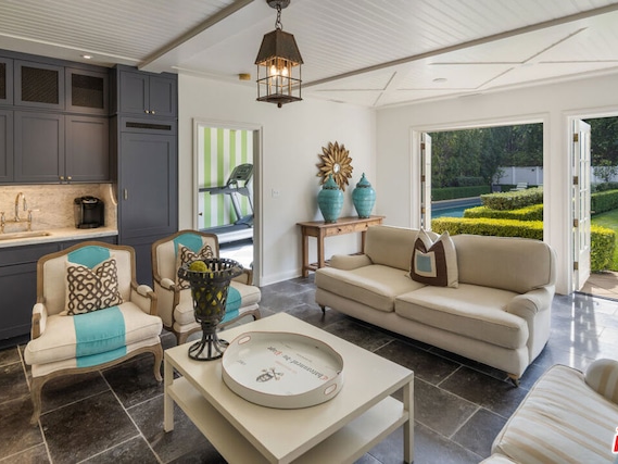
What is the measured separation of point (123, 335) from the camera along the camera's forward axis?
2.59m

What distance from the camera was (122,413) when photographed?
2422mm

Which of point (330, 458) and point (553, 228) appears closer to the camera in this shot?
point (330, 458)

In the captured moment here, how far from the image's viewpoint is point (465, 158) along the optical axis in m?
10.2

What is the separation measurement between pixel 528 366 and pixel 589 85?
137 inches

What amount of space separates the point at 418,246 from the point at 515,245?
82cm

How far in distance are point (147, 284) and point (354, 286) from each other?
225cm

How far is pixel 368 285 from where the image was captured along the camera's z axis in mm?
3522

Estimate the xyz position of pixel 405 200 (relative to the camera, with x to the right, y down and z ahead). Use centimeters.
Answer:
(161, -52, 634)

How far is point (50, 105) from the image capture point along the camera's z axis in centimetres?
366

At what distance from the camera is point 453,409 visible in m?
2.40

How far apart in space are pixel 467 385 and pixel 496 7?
8.65 ft

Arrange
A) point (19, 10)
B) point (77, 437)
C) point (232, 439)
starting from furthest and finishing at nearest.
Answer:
point (19, 10) → point (77, 437) → point (232, 439)

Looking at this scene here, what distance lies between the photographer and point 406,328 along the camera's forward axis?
3219 millimetres

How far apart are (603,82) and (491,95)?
4.17ft

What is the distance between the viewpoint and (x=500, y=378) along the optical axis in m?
2.75

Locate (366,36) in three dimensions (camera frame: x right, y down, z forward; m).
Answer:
(0.48, -1.62, 3.16)

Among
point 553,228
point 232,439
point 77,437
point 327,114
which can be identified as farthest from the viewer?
point 327,114

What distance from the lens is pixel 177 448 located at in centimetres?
209

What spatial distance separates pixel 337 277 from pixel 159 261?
5.52 feet

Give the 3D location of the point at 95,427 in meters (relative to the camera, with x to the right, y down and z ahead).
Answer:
(-1.26, 1.16, 2.29)

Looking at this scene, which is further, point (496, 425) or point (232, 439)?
point (496, 425)

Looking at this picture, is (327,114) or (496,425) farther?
(327,114)
